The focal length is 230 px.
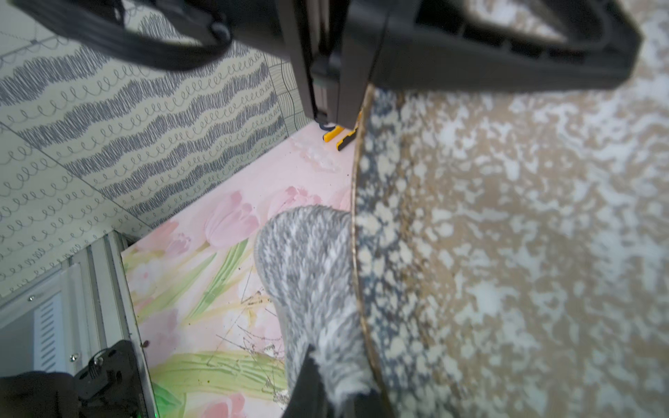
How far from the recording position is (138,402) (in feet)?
0.908

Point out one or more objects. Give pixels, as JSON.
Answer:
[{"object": "grey-and-white mottled fabric cloth", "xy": [307, 271]}]

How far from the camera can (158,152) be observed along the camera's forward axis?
1.345 ft

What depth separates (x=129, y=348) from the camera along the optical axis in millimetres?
308

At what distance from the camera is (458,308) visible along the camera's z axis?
74mm

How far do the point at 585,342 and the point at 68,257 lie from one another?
2.102 ft

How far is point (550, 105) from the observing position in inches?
2.97

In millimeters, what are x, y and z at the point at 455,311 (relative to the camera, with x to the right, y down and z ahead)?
(39, 31, 74)

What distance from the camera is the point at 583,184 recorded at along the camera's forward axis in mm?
74

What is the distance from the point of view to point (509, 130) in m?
0.077

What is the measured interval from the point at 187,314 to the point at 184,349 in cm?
4.2

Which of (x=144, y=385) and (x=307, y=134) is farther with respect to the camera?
(x=307, y=134)

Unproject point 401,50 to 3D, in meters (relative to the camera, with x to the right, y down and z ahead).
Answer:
(0.018, -0.036, 0.058)

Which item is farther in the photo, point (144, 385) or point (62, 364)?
point (62, 364)

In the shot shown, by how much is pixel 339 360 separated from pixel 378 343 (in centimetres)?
1.2

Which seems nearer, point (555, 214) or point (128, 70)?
point (555, 214)

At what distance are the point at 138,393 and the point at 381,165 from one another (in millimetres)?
393

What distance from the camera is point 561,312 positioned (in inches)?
2.83
